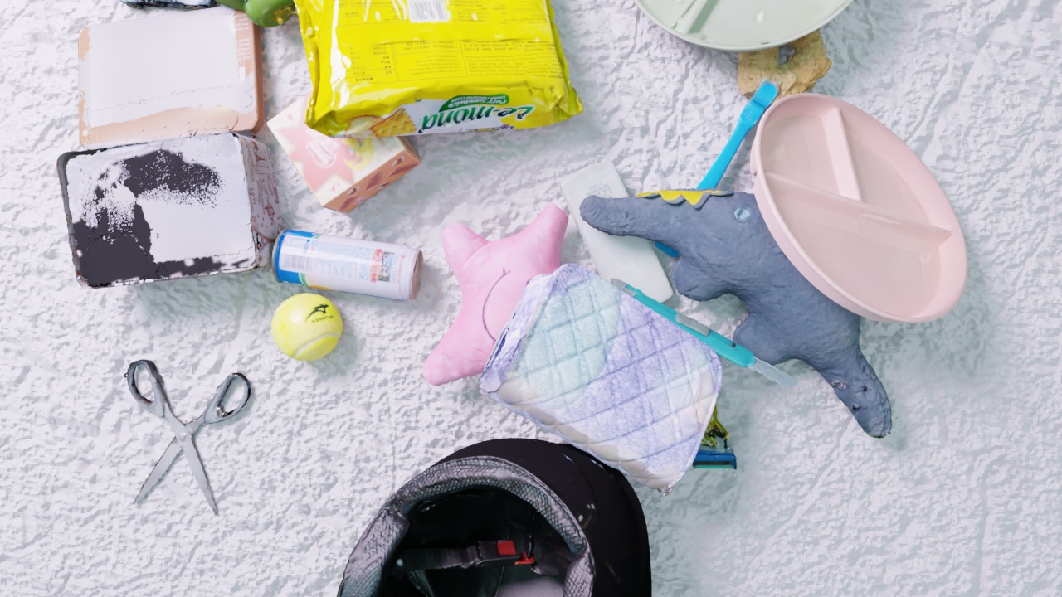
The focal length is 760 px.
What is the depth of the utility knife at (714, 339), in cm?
69.8
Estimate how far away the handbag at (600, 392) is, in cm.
66.0
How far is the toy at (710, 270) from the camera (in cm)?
69.1
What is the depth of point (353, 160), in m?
0.676
